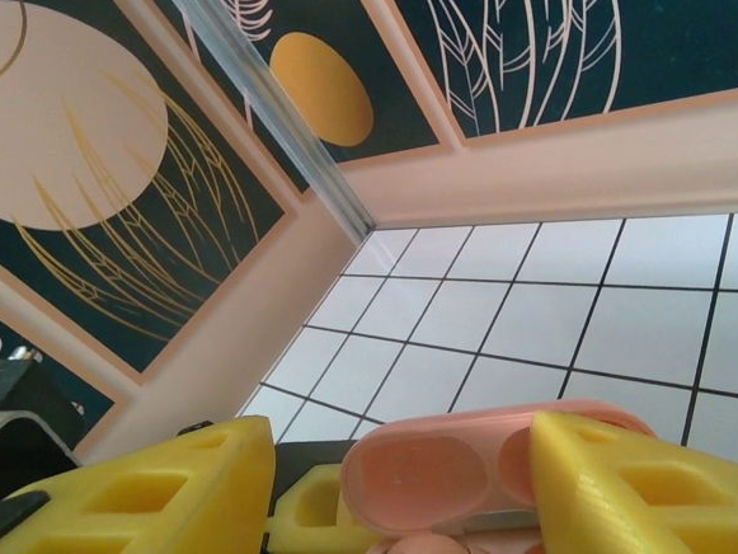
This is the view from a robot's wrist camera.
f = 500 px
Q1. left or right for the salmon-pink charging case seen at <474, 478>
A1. right

